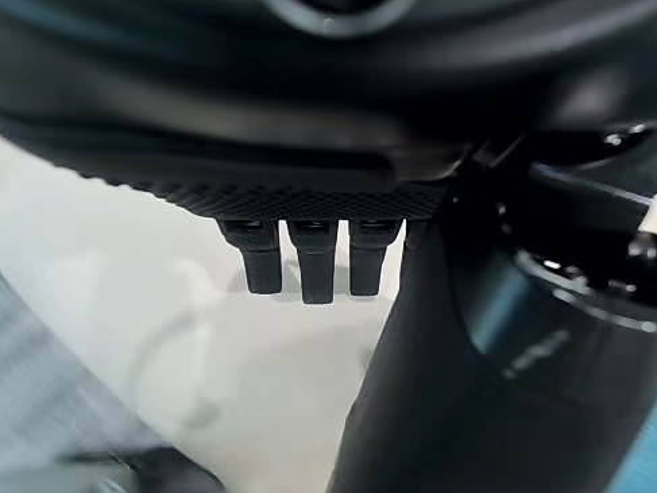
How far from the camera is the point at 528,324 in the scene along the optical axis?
0.059 meters

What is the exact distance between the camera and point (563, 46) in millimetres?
49

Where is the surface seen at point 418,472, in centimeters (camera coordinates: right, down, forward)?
(1.7, 4.3, 7.6)

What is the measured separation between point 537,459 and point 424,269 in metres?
0.037

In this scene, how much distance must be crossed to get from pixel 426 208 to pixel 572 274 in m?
0.030

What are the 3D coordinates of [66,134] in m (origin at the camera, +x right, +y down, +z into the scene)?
(-0.040, -0.017, 0.065)

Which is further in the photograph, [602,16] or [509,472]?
[509,472]

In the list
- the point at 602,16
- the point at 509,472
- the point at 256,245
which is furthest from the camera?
the point at 256,245

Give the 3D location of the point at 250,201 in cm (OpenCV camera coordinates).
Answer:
(-1.6, -0.9, 8.6)

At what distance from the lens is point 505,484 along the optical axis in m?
0.069

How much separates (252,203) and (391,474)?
63 millimetres

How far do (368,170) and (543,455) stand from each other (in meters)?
0.055

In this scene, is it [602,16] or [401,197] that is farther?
[401,197]

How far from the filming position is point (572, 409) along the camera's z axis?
59mm

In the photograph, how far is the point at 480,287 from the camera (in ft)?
0.204

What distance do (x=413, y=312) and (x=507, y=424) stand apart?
0.024m

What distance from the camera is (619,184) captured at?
0.060 meters

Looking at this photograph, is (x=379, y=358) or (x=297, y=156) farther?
(x=379, y=358)

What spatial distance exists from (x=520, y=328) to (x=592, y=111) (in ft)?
0.106

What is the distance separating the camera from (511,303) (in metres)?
0.059

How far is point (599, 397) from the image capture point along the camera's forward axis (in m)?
0.057

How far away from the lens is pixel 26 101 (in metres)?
0.062

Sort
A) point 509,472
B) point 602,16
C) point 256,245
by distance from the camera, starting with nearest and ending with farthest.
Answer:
point 602,16 → point 509,472 → point 256,245
